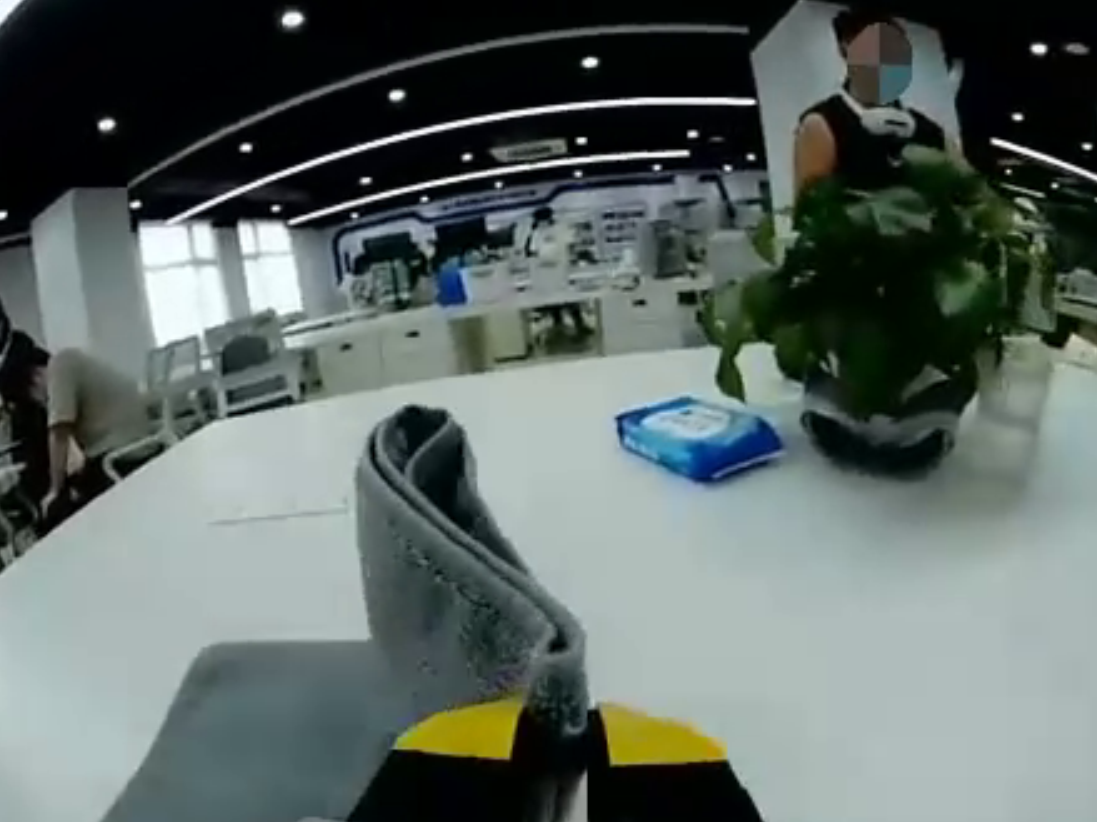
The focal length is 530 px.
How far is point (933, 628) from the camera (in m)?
0.253
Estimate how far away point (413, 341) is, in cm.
247.9
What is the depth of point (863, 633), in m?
0.269
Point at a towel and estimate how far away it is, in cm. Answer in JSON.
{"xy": [453, 568], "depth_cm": 12.2}
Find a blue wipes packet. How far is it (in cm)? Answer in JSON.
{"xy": [695, 435], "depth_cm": 51.3}
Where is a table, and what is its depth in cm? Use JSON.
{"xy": [978, 618], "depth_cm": 24.5}
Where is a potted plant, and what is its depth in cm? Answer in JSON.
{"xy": [883, 306], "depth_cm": 37.4}
